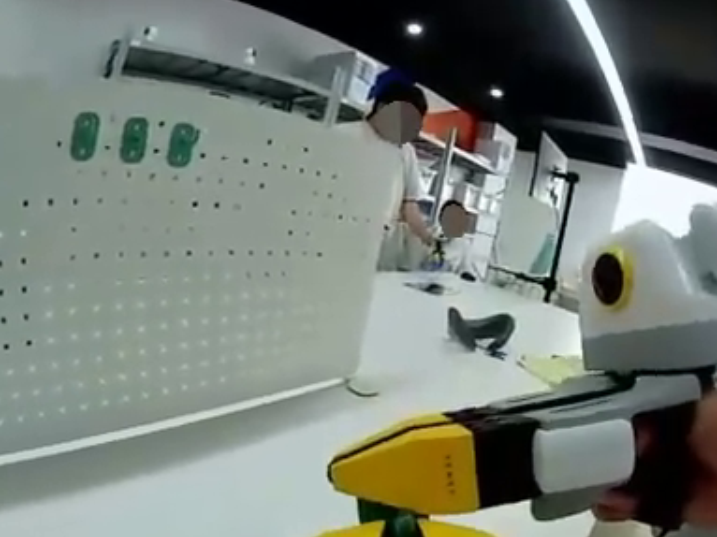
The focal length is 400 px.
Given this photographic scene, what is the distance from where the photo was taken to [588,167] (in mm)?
5077

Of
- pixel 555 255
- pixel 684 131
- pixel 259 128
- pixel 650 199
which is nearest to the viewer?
pixel 259 128

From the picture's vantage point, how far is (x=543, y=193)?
6.392 feet

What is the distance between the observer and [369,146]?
21.12 inches

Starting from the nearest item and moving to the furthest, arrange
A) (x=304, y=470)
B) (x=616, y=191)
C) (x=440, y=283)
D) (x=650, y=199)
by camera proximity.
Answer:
(x=304, y=470), (x=440, y=283), (x=650, y=199), (x=616, y=191)

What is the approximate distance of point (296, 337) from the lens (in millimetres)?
527

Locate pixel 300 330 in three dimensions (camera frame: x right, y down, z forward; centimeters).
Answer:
(-7.9, 8.2, 52.8)

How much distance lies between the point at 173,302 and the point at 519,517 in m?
0.436

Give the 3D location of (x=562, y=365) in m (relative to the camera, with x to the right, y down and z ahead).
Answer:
(0.489, 0.221, 0.838)

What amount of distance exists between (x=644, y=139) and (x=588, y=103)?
0.845 meters

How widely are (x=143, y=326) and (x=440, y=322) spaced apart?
2.825ft

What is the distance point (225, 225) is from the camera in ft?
1.368

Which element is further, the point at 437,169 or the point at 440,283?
the point at 437,169

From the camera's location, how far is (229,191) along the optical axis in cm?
41.0

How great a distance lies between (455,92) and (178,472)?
16.225 ft

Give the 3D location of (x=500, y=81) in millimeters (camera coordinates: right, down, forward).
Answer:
(1584, -2272, 4087)

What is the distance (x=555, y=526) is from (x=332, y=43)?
12.359 ft

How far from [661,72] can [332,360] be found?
12.633 feet

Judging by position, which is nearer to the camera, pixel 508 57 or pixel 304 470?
pixel 304 470

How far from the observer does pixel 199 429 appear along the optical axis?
1.364ft

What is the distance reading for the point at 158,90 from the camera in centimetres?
32.3

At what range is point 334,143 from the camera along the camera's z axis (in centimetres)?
49.3

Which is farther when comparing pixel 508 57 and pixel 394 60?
pixel 394 60
